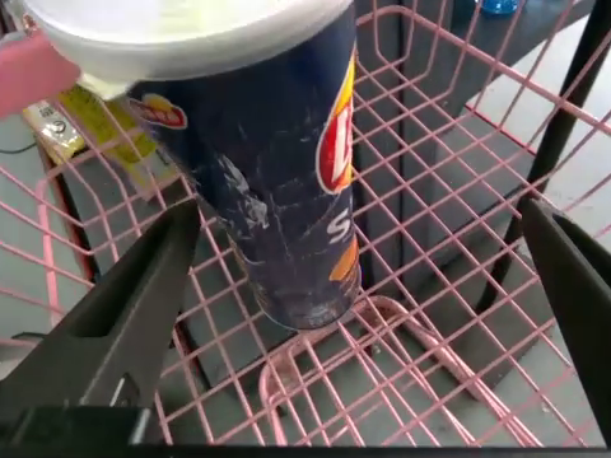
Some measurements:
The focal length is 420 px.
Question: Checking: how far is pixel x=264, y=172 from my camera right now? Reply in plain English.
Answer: In this image, the depth of pixel x=264, y=172 is roughly 109 millimeters.

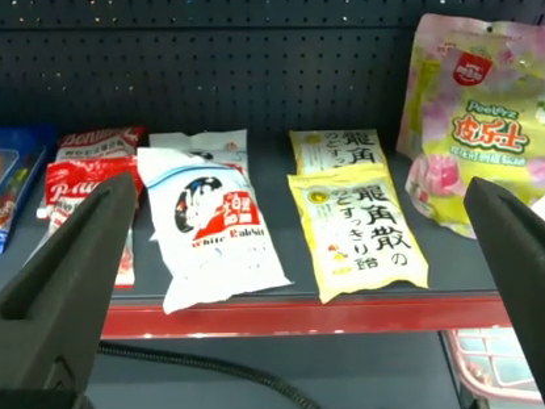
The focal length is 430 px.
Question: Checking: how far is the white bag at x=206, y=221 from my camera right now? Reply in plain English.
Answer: In this image, the depth of the white bag at x=206, y=221 is roughly 461 millimeters.

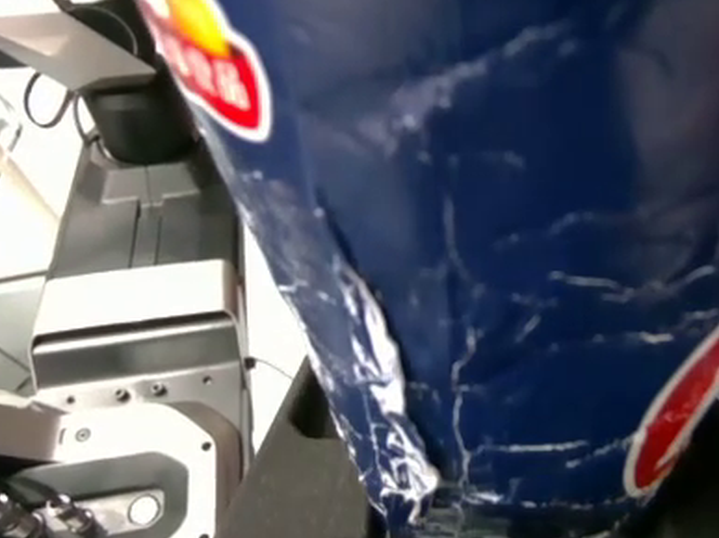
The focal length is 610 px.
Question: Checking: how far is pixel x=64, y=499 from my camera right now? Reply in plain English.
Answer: In this image, the depth of pixel x=64, y=499 is roughly 370 millimeters.

